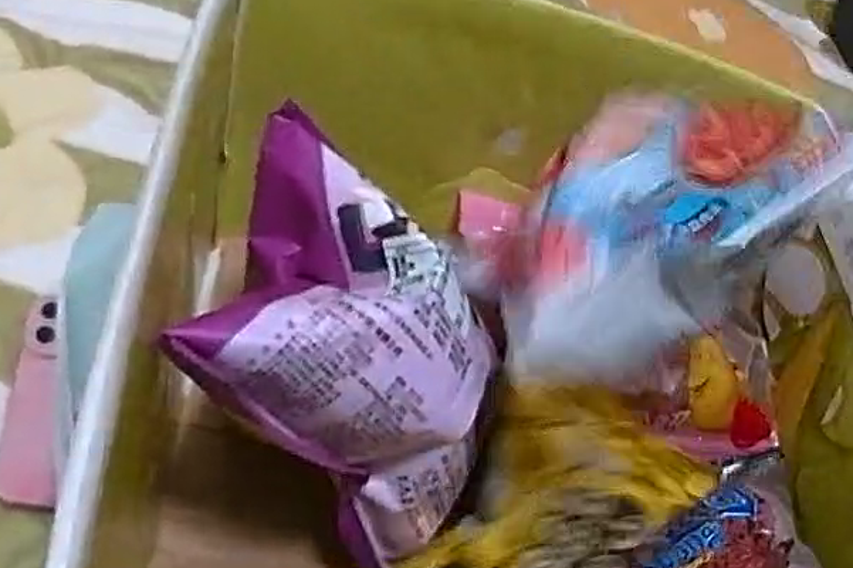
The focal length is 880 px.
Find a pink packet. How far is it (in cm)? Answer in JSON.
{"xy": [356, 357], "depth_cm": 22.3}
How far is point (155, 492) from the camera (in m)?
0.257
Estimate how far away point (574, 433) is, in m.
0.242
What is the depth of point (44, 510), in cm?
48.9
